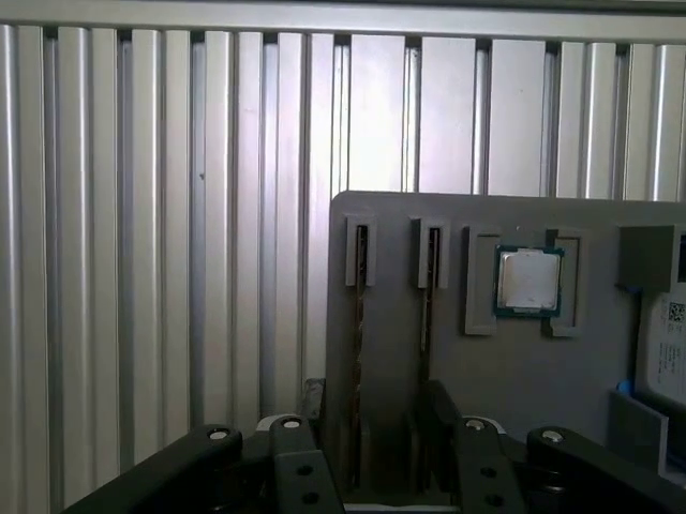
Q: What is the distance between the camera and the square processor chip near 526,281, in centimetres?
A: 22.1 centimetres
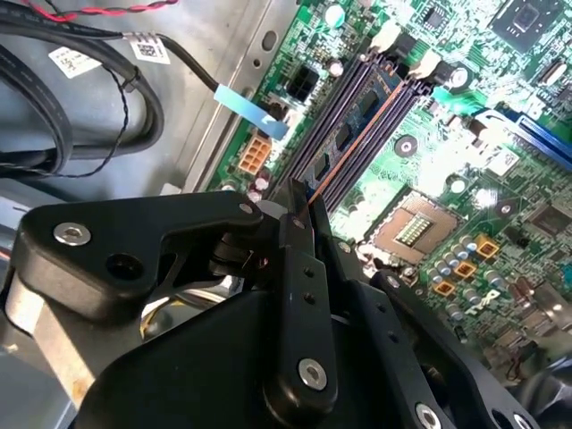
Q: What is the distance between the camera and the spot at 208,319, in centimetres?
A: 7.2 centimetres
